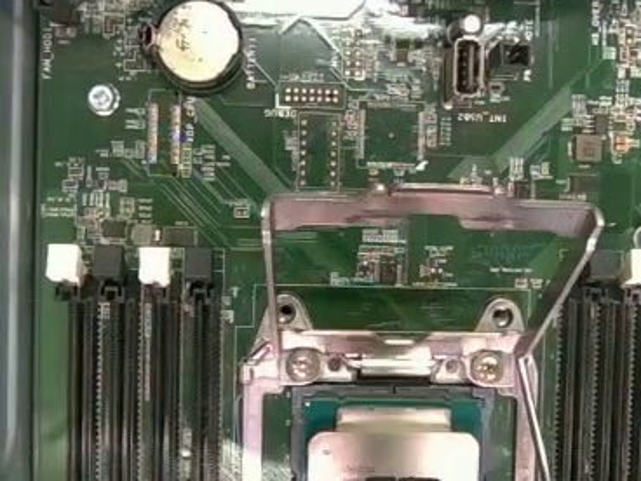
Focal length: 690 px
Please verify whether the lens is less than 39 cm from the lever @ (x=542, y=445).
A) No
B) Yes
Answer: B
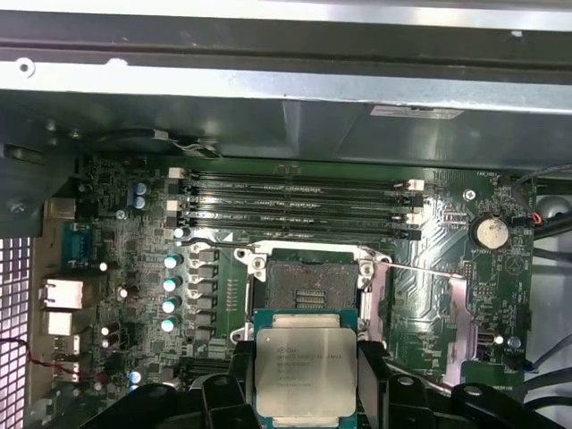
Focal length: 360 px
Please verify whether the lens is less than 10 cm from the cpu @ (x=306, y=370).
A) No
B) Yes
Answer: A
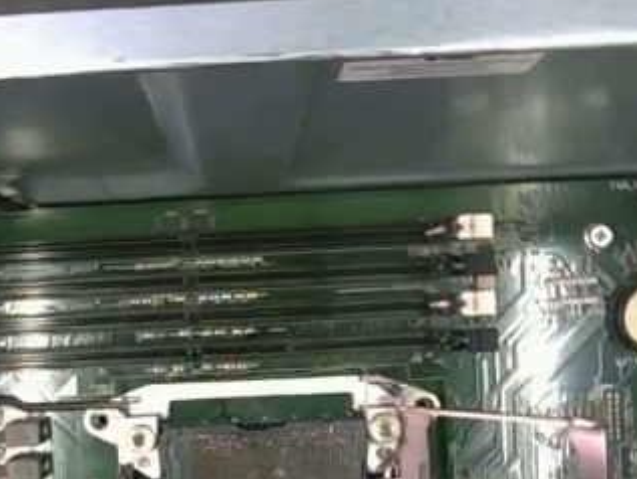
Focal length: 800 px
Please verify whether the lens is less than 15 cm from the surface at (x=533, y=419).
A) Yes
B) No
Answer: B
